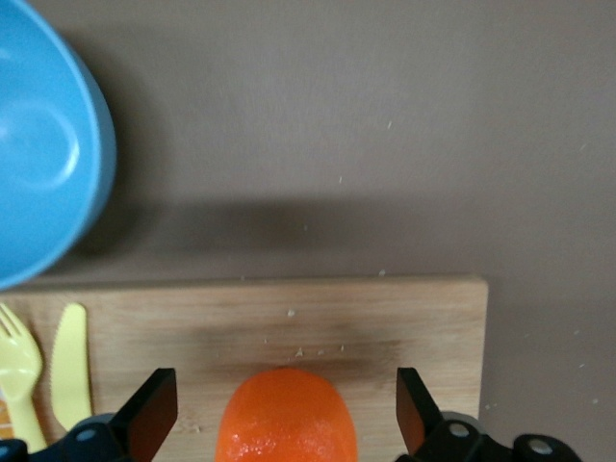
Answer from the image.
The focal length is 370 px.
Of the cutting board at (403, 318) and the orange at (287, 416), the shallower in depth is the orange.
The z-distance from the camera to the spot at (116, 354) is 0.22 m.
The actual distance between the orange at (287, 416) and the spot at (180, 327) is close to 0.08 m.
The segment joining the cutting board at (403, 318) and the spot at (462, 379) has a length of 0.06 m.
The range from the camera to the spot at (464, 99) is 0.21 m.
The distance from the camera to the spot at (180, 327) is 0.22 m.
